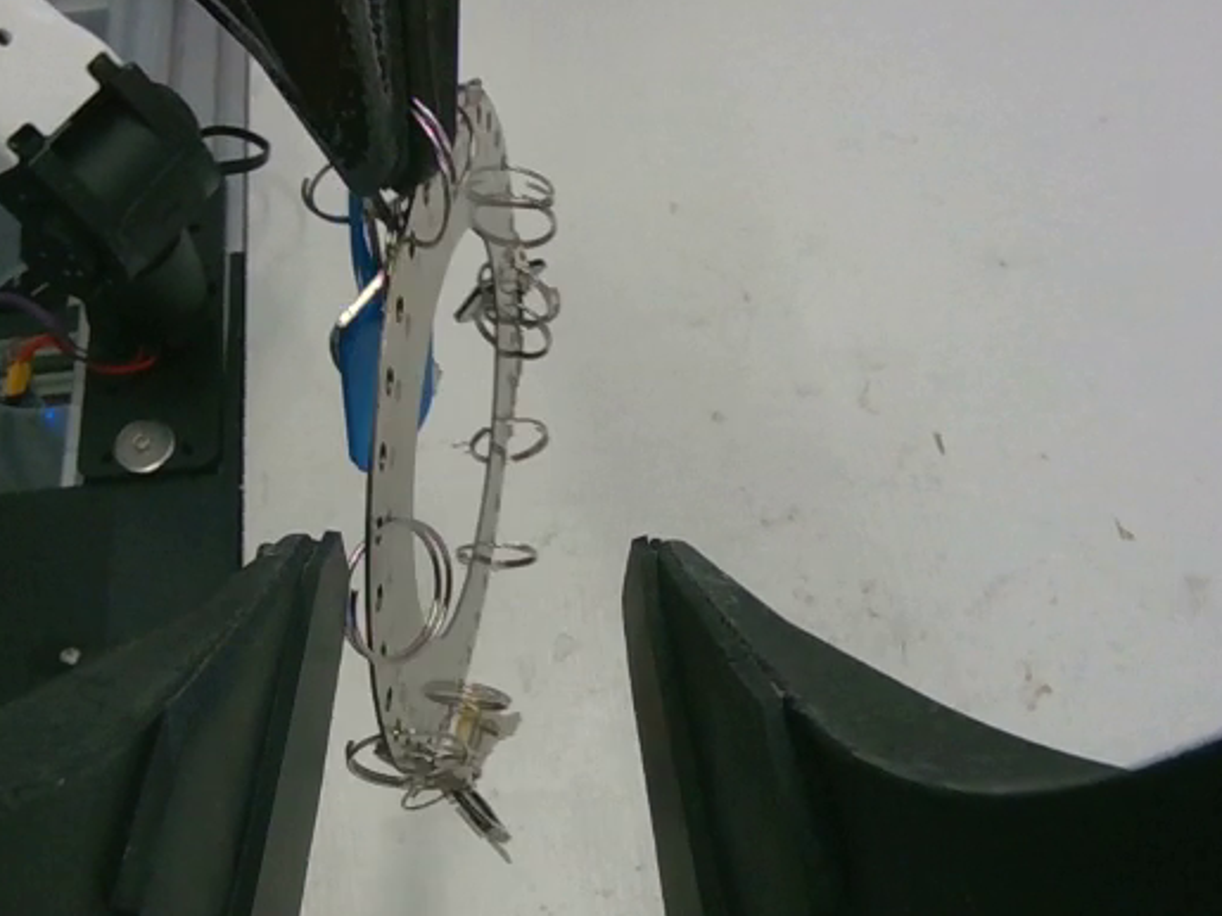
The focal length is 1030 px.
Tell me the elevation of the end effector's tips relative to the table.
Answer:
0.317 metres
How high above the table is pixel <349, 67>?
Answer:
0.357 metres
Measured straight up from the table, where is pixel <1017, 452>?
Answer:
0.000 metres
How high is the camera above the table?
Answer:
0.457 metres
